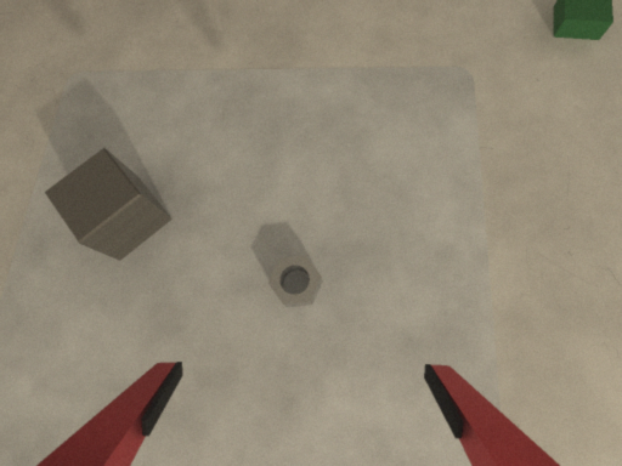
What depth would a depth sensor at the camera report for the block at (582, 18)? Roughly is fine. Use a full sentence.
From the viewpoint of this photo, the block at (582, 18) is 31 centimeters away.
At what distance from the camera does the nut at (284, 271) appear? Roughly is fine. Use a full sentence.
Along the camera's viewing axis, the nut at (284, 271) is 27 centimeters out.
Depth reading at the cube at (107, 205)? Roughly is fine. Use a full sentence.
The cube at (107, 205) has a depth from the camera of 26 centimeters.
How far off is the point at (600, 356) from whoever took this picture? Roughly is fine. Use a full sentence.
The z-distance from the camera to the point at (600, 356) is 25 centimeters.
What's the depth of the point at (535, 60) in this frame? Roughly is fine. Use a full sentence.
The point at (535, 60) has a depth from the camera of 32 centimeters.
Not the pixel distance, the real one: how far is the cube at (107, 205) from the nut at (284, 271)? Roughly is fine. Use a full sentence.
The segment joining the cube at (107, 205) and the nut at (284, 271) has a length of 13 centimeters.
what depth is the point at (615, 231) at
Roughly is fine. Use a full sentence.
The point at (615, 231) is at a depth of 27 centimeters.
